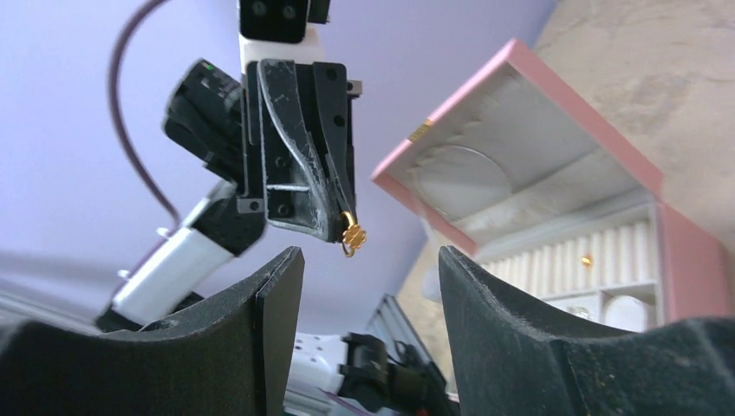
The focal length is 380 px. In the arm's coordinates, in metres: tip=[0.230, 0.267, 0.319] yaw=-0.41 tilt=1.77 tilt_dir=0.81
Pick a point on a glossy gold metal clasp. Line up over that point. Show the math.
Glossy gold metal clasp: pixel (353, 236)
Where the gripper would land: below the picture
Gap right in the picture ~ -0.006 m
Gap up in the picture ~ 0.017 m
Picture right, in the arm's axes = (cos(yaw), sin(yaw)) = (cos(-0.41), sin(-0.41)) = (0.917, -0.399)
Picture up, in the arm's axes = (-sin(yaw), cos(yaw)) = (0.399, 0.917)
Move = gap right * picture right + gap up * picture up = -0.006 * (0.917, -0.399) + 0.017 * (0.399, 0.917) = (0.001, 0.018) m
Goal = tip + move = (0.230, 0.267) + (0.001, 0.018) = (0.231, 0.285) m
Distance to move = sqrt(0.001**2 + 0.018**2) = 0.018 m
Lined up already (within 0.02 m)? 0.018 < 0.02, so yes
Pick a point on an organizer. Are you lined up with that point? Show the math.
Organizer: pixel (519, 173)
Where the gripper would land: below the picture
Gap right in the picture ~ 0.026 m
Gap up in the picture ~ 0.218 m
Picture right, in the arm's axes = (cos(yaw), sin(yaw)) = (cos(-0.41), sin(-0.41)) = (0.917, -0.399)
Picture up, in the arm's axes = (-sin(yaw), cos(yaw)) = (0.399, 0.917)
Move = gap right * picture right + gap up * picture up = 0.026 * (0.917, -0.399) + 0.218 * (0.399, 0.917) = (0.111, 0.190) m
Goal = tip + move = (0.230, 0.267) + (0.111, 0.190) = (0.341, 0.457) m
Distance to move = sqrt(0.111**2 + 0.190**2) = 0.220 m
Lined up (within 0.02 m)? 0.220 >= 0.02, so no
